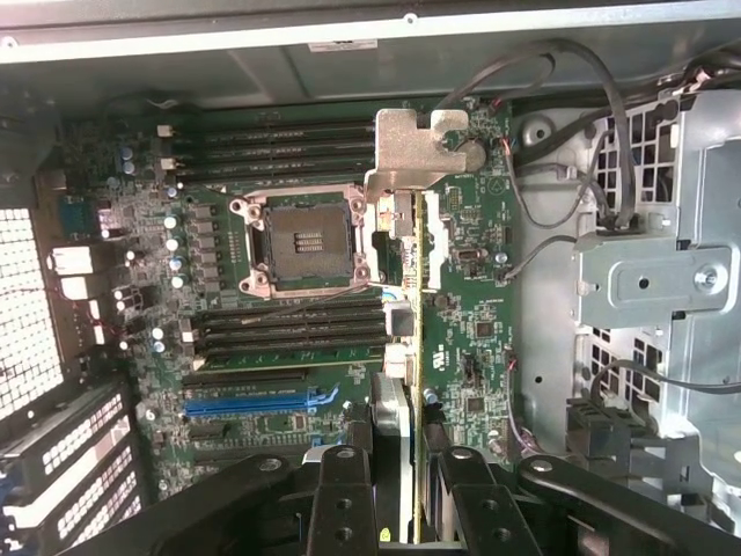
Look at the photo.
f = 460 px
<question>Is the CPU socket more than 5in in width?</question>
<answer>Nope</answer>
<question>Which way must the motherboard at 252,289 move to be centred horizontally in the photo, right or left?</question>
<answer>right</answer>
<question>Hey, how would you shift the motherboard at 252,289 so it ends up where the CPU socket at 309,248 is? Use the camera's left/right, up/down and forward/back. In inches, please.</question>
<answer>right: 1.6, up: 1.1, back: 0.2</answer>
